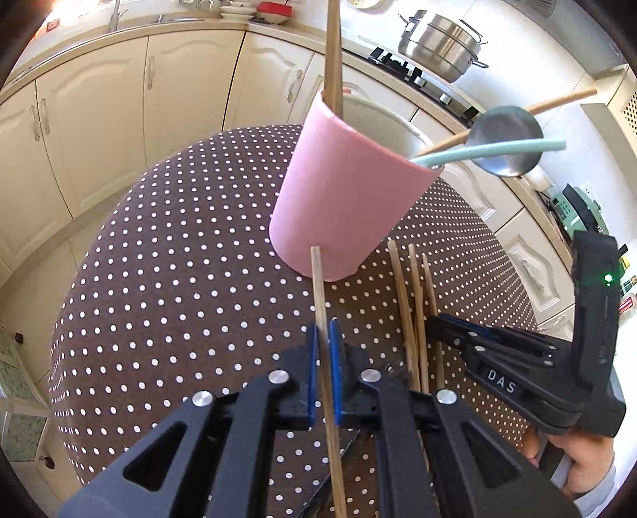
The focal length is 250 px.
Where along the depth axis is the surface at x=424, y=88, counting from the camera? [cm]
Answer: About 58.3 centimeters
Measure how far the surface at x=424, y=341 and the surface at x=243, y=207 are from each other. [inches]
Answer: About 7.3 inches
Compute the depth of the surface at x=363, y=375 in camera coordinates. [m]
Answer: About 0.078 meters
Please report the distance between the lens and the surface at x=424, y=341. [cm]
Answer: About 17.9 centimeters
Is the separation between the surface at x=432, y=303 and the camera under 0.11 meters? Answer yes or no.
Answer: No
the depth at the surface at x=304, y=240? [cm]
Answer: About 15.4 centimeters
